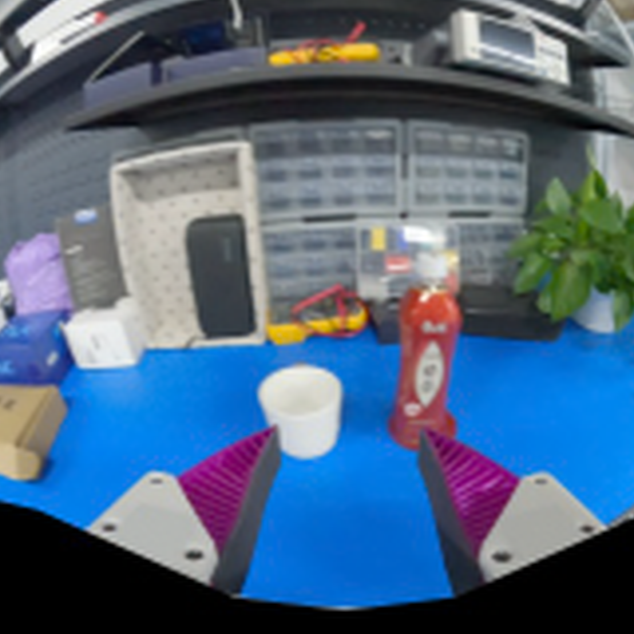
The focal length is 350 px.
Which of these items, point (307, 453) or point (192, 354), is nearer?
point (307, 453)

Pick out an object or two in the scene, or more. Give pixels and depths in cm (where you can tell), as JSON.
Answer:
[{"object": "leafy green plant", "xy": [616, 251], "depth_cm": 41.9}, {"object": "white cup", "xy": [299, 410]}, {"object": "bench", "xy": [497, 410], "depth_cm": 41.6}, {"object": "red bottle", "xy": [425, 354], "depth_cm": 32.5}, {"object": "white mesh crate", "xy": [188, 243]}]

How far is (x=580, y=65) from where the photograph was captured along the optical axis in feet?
1.768

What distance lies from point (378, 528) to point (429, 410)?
142 mm

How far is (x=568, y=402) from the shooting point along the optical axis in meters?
0.396

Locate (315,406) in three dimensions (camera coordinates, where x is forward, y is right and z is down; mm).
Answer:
(423, -4, 111)

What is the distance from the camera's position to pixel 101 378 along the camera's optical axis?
1.776 ft

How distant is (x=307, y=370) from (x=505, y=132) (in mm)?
600

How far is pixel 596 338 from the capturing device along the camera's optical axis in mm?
526

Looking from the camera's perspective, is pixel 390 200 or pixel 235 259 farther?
pixel 390 200

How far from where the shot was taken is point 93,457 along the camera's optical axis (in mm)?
371

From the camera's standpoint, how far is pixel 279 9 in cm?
49.9

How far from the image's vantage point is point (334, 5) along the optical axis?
1.595ft

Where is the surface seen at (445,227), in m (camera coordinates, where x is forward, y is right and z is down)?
(0.606, 0.241, -0.167)

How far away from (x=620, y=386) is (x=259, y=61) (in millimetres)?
811

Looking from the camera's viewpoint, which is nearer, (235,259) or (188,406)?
(188,406)

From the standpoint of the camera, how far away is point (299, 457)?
385mm

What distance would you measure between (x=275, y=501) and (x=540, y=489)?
0.310 meters
